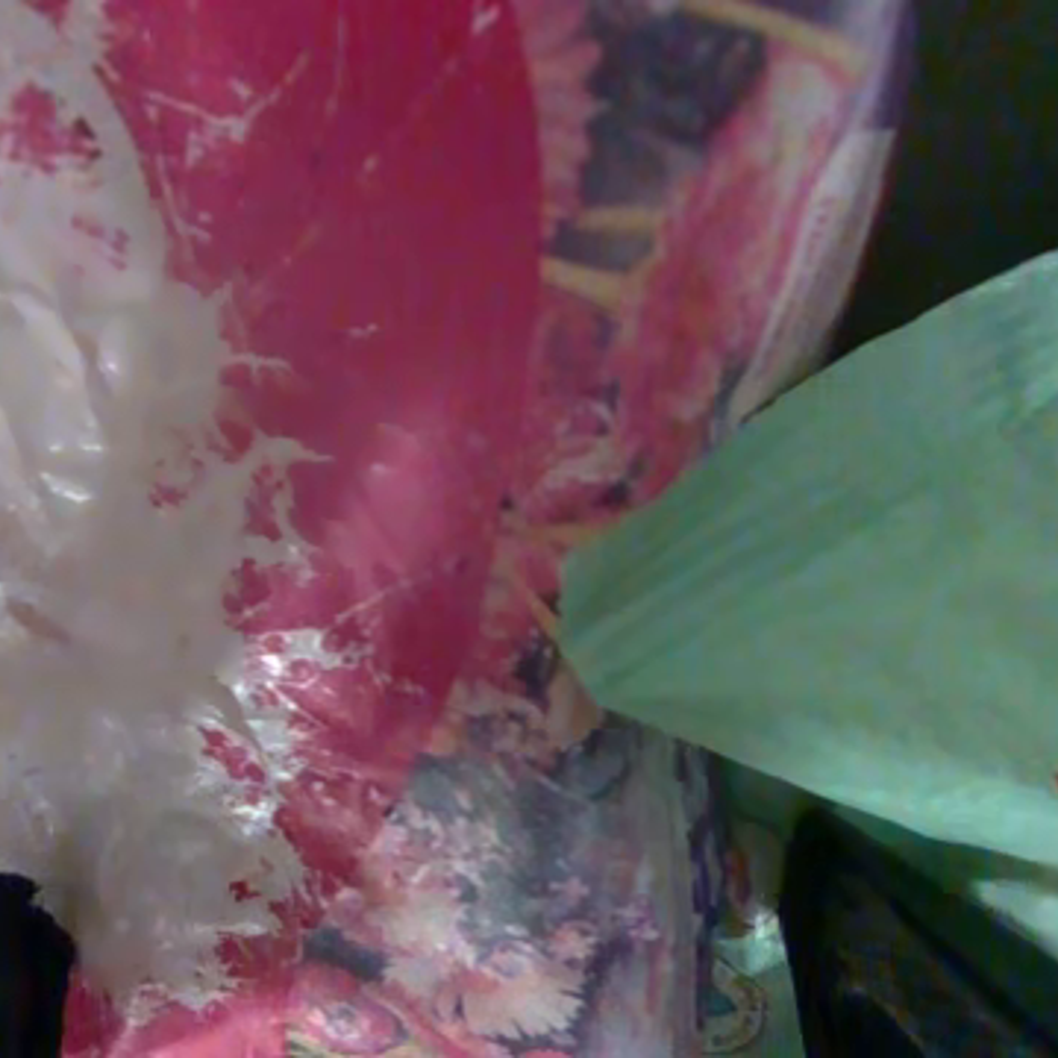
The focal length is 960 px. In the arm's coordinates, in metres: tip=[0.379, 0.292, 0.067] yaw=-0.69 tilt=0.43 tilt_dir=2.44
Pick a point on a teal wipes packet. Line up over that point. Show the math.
Teal wipes packet: pixel (985, 601)
Spot straight below the gripper: (421, 868)
Error right in the image: about 0.041 m
Error up in the image: about 0.038 m
Image right, in the arm's axes = (cos(yaw), sin(yaw)) = (cos(-0.69), sin(-0.69)) = (0.771, -0.637)
Image up, in the arm's axes = (-sin(yaw), cos(yaw)) = (0.637, 0.771)
Move = error right * image right + error up * image up = 0.041 * (0.771, -0.637) + 0.038 * (0.637, 0.771) = (0.056, 0.003) m
Target = tip + move = (0.379, 0.292) + (0.056, 0.003) = (0.435, 0.295) m
Distance to move = sqrt(0.056^2 + 0.003^2) = 0.056 m
Lined up before moving (within 0.02 m)? 0.056 >= 0.02, so no
